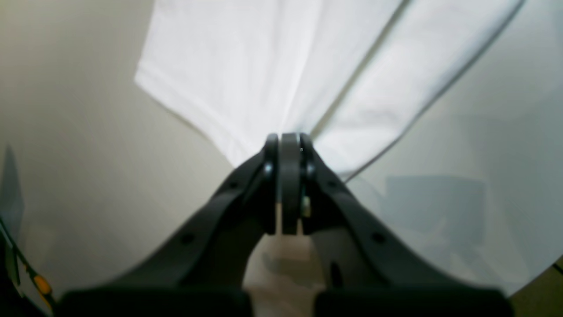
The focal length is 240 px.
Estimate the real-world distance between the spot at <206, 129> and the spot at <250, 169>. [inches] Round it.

about 5 in

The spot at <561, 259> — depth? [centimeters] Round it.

about 11 cm

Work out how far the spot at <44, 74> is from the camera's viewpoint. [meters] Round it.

about 0.30 m

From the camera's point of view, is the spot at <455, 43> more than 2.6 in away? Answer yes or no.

yes

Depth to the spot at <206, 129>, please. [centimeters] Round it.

about 20 cm

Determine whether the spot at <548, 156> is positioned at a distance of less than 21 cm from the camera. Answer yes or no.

yes

